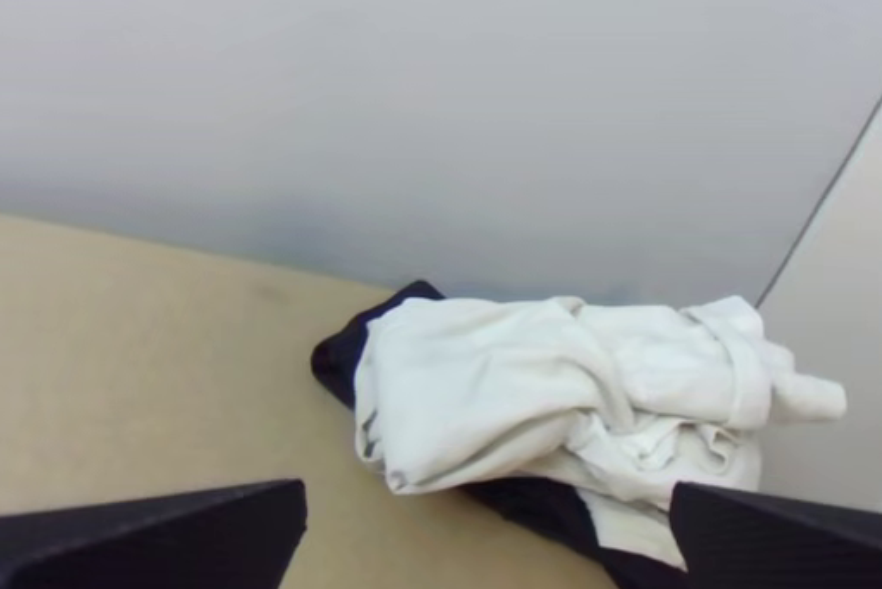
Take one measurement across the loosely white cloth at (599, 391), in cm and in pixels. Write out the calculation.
Actual size ≈ 15.5 cm
Opposite edges: (599, 306), (599, 541)
Apparent size = 541 - 306 = 235 px
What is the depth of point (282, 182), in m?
0.515
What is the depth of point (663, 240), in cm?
64.9
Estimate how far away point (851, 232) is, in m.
0.683
